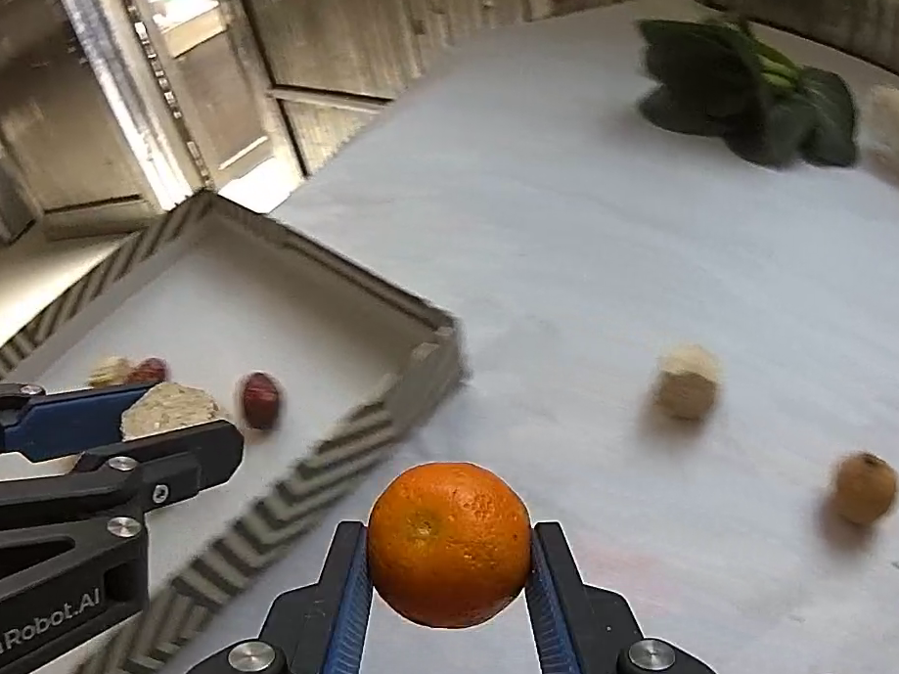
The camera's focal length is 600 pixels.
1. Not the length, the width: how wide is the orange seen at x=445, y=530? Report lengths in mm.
I'd estimate 31 millimeters.
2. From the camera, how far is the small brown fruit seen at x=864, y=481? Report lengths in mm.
174 millimeters, roughly.
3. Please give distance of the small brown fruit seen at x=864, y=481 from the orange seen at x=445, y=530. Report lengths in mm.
My estimate is 165 millimeters.
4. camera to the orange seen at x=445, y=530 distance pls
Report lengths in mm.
It's roughly 106 millimeters from the lens.
